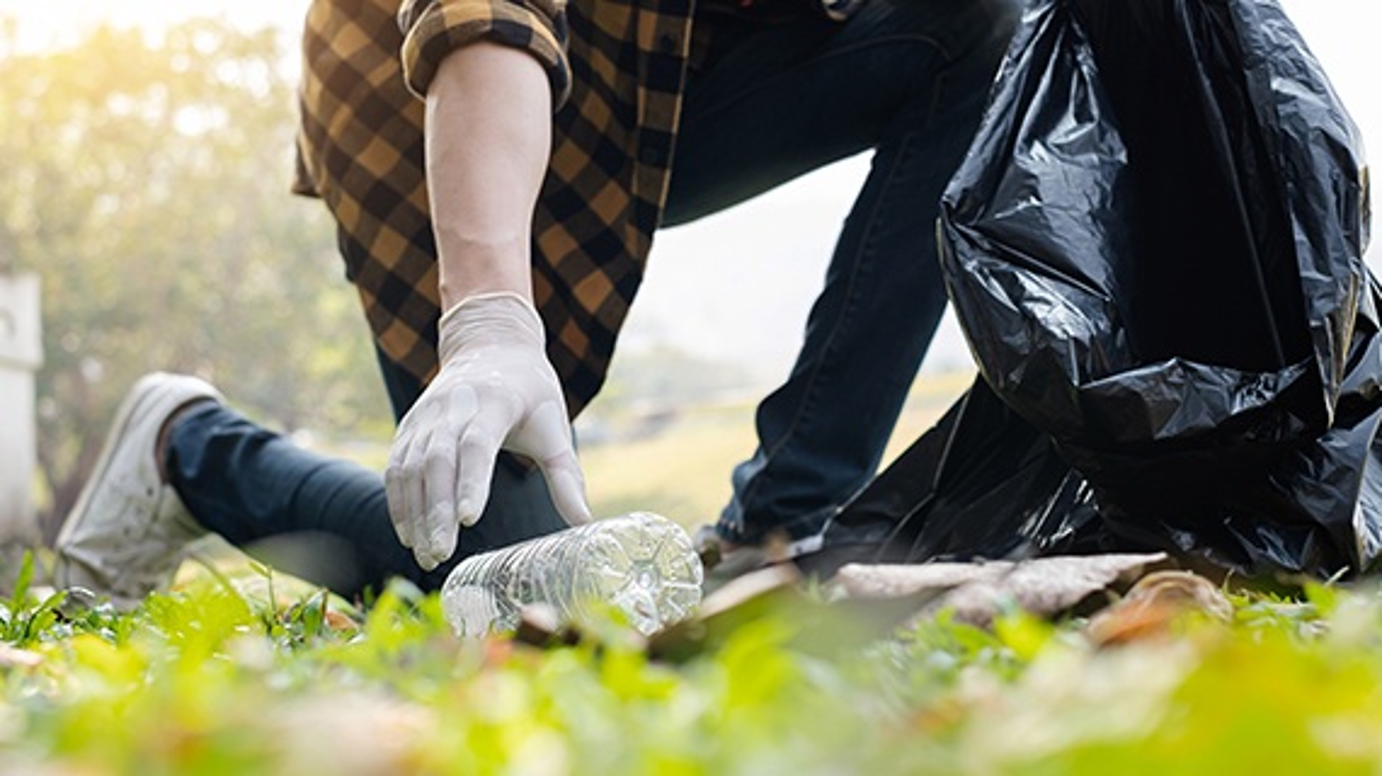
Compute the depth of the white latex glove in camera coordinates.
33.1 inches
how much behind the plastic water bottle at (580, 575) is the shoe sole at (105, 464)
22.2 inches
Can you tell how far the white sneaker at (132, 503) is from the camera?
49.3 inches
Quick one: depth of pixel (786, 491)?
47.2 inches
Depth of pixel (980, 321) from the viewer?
31.9 inches
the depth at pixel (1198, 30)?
33.3 inches
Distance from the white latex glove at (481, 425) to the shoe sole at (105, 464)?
26.3 inches
